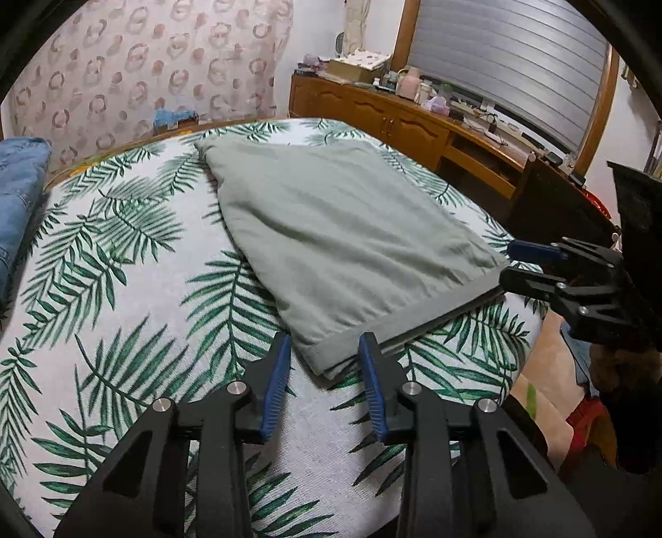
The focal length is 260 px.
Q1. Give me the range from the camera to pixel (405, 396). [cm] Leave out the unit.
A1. 7.6

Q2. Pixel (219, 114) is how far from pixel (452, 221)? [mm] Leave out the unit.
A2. 2052

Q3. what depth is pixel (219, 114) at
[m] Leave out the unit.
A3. 1.578

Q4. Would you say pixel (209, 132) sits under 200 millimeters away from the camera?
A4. no

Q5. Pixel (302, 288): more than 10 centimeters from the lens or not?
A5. yes

